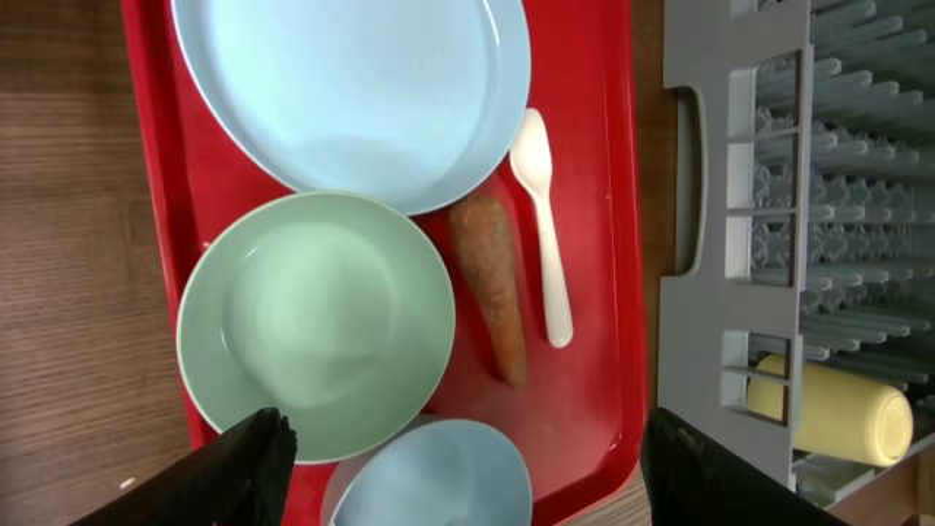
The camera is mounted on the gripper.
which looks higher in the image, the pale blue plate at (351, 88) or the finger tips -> The pale blue plate at (351, 88) is higher in the image.
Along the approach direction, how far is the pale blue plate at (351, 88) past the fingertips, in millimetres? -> 194 millimetres forward.
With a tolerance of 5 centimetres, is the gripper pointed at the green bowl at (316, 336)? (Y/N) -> N
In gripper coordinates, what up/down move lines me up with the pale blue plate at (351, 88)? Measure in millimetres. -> It's 46 millimetres up in the gripper's frame.
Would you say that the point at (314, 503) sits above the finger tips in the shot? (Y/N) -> N.
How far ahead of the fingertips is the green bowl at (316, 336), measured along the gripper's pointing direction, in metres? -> Still 0.133 metres.
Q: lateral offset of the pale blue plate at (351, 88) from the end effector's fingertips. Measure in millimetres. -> Approximately 61 millimetres left.
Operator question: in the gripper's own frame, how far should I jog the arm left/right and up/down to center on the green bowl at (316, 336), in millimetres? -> Move the gripper 78 millimetres left and 69 millimetres down.
